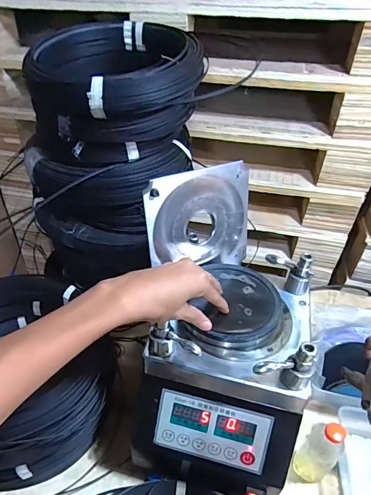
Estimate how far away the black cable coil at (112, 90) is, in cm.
65.4
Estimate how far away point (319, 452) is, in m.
0.529
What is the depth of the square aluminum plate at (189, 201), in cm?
53.8
